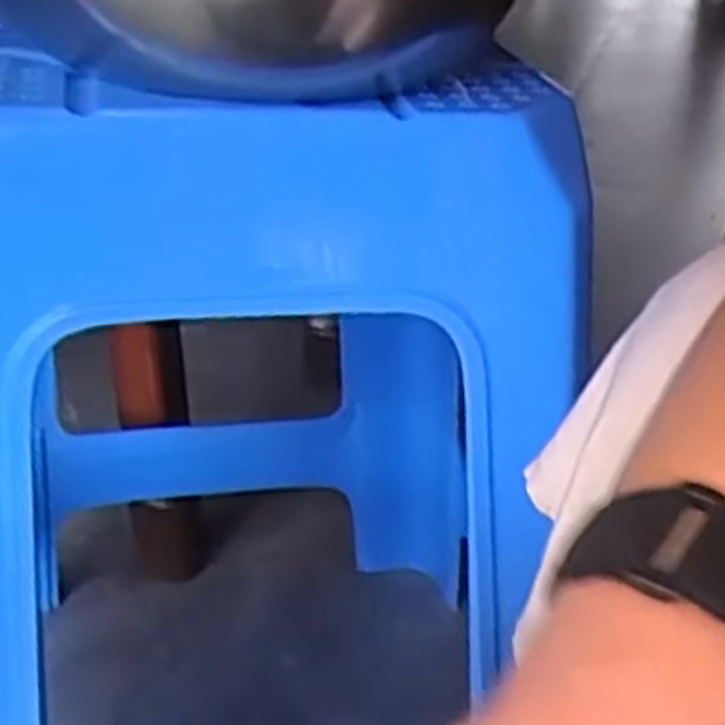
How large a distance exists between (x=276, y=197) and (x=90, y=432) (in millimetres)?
400

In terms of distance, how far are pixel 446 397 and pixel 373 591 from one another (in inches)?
8.19

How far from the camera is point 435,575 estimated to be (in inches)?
35.88

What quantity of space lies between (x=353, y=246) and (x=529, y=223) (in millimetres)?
80

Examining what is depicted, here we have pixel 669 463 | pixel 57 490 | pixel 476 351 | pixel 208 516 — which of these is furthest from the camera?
pixel 208 516

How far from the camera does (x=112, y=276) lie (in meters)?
0.481

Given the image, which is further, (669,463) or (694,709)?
(669,463)

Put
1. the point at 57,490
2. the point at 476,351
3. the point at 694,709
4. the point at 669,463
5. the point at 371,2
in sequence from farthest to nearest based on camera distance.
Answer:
the point at 57,490
the point at 476,351
the point at 371,2
the point at 669,463
the point at 694,709

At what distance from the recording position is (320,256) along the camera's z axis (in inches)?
19.83

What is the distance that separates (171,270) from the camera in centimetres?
48.9

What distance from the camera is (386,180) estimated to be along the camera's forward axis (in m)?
0.478

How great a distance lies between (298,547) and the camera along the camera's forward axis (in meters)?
0.949

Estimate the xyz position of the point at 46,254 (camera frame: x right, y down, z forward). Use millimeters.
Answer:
(-123, -41, 463)

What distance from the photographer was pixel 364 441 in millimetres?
882

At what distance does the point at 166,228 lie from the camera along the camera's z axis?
470 millimetres

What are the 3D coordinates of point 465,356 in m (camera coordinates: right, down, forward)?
(0.044, -0.002, 0.468)

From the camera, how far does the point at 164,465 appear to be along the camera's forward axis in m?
0.853

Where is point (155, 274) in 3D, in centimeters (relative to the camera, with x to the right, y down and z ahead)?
(-8.6, -3.6, 48.7)

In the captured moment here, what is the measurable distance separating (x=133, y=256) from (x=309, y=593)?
495mm

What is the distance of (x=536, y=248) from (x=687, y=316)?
16.4 cm

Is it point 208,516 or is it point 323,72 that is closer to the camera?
point 323,72

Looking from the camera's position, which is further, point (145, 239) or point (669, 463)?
point (145, 239)
